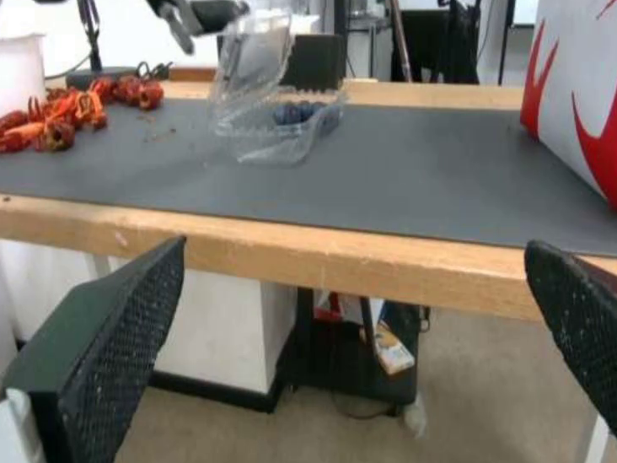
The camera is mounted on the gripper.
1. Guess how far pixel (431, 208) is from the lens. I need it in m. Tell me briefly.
Looks like 0.31 m.
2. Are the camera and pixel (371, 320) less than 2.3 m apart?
Yes
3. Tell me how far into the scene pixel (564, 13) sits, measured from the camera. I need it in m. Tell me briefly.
Around 0.35 m.
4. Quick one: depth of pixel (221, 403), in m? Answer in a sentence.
It's 1.29 m away.
